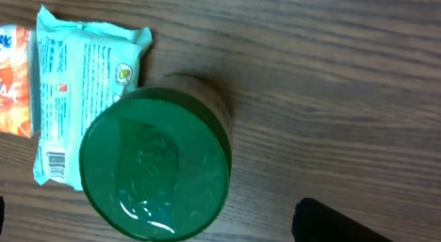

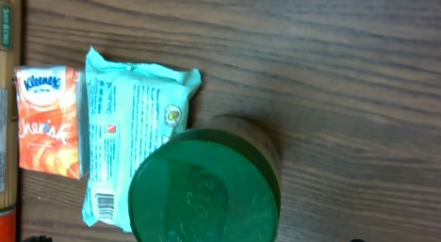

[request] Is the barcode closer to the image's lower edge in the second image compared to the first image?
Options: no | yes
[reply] yes
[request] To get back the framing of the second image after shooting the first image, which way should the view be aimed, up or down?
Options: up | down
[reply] up
